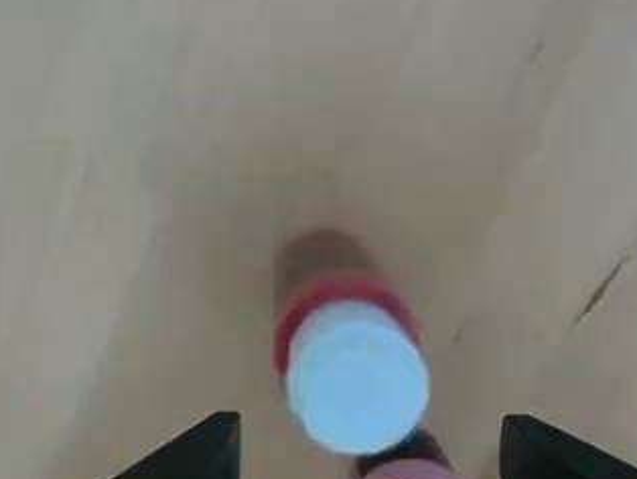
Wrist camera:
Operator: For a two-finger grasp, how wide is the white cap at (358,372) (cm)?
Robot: Measured across, the white cap at (358,372) comes to 2.6 cm.
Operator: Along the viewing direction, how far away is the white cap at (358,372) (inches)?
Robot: In camera coordinates, the white cap at (358,372) has a depth of 5.0 in.
